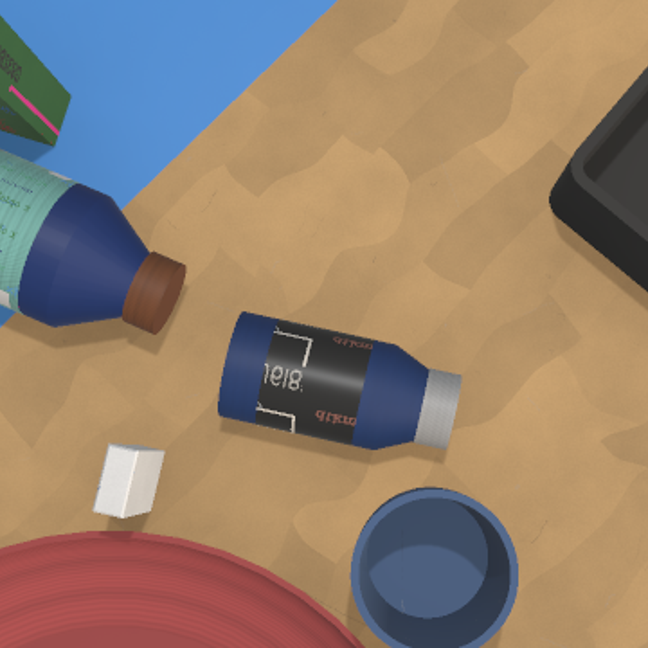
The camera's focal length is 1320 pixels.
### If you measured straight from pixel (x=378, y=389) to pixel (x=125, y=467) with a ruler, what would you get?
Approximately 9.8 cm.

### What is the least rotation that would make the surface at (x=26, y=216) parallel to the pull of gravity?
Approximately 78°.

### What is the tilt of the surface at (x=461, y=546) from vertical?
Approximately 90°.

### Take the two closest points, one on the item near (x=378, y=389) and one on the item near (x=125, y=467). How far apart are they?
Approximately 2.8 cm.

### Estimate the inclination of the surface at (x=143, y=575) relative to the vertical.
Approximately 70°.

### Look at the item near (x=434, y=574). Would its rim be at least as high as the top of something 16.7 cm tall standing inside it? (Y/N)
N.

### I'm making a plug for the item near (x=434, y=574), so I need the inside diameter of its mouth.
Approximately 5.2 cm.

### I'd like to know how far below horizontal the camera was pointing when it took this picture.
Approximately 84°.

